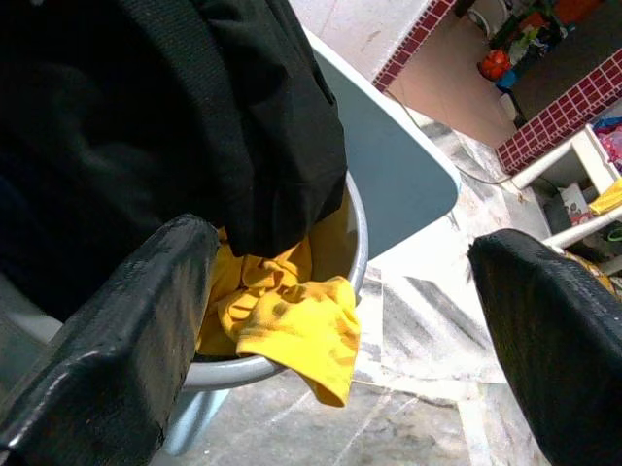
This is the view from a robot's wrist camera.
<question>How much distance lies between the yellow cloth at pixel (292, 326) and the spot at pixel (604, 290), point to point (inches)?</question>
<answer>9.6</answer>
<question>Depth ordering question: the spot at pixel (444, 319) in front of the yellow cloth at pixel (292, 326) relative to the camera? Reply YES or NO.</question>
<answer>NO</answer>
<question>From the camera, how far is the spot at pixel (539, 259) (inches)?</question>
<answer>2.9</answer>
<question>How much distance lies between the spot at pixel (64, 170) and the spot at pixel (216, 405), point to point (inches)?</question>
<answer>18.3</answer>
<question>Could you work out the distance between the spot at pixel (539, 259) and the spot at pixel (444, 319) (inches)?</question>
<answer>50.1</answer>
<question>Compute the depth of the spot at pixel (216, 405) in camera coordinates. I need it in inches.</question>
<answer>22.2</answer>
